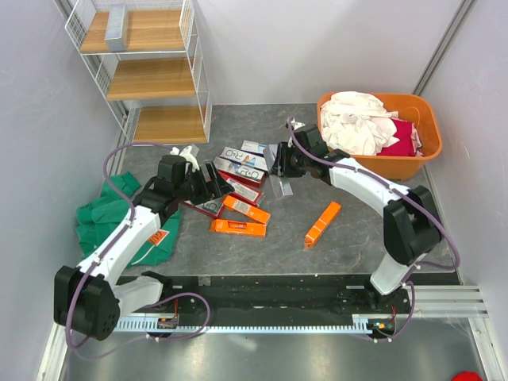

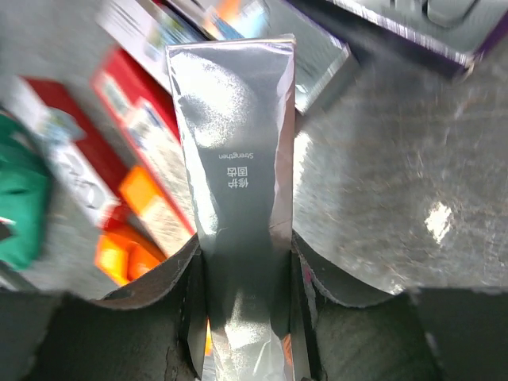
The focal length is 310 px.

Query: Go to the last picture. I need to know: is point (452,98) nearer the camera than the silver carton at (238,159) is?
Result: No.
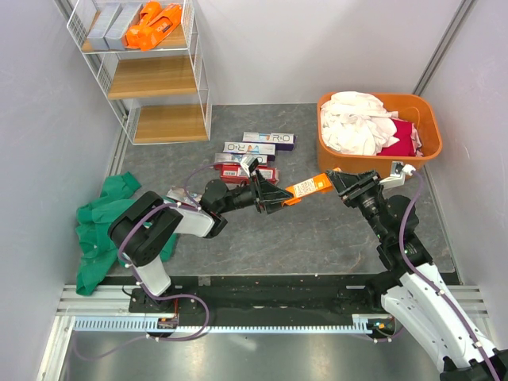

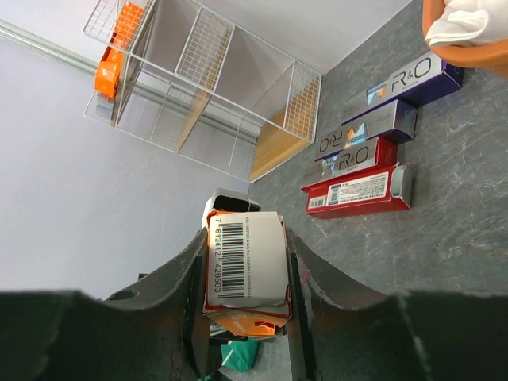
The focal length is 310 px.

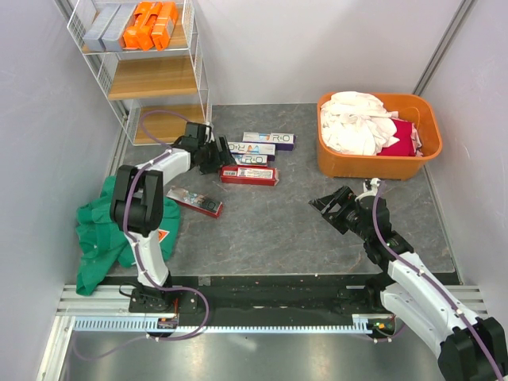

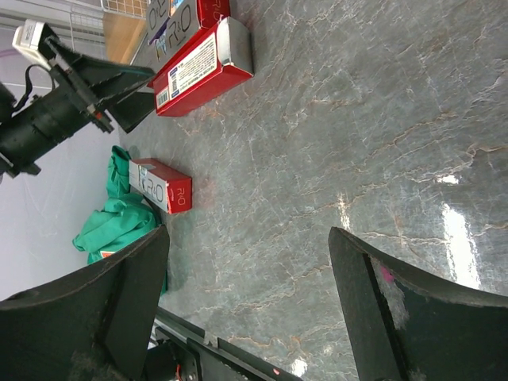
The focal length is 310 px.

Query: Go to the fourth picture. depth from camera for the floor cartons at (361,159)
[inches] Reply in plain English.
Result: 18.1 in or so.
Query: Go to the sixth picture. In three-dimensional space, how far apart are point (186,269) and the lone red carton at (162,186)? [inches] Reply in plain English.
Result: Best guess: 5.8 in.
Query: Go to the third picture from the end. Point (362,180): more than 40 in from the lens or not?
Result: No.
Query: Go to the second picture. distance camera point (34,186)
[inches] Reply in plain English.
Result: 14.4 in, roughly.
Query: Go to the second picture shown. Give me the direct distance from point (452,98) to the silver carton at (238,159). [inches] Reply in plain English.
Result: They're about 7.0 in apart.
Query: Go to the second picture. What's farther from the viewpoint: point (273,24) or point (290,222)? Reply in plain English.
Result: Point (273,24), I'd say.
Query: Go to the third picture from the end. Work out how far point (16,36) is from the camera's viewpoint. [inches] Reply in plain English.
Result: Maybe 32.0 in.
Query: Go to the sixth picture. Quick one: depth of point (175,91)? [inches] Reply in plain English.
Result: Roughly 15.1 in.
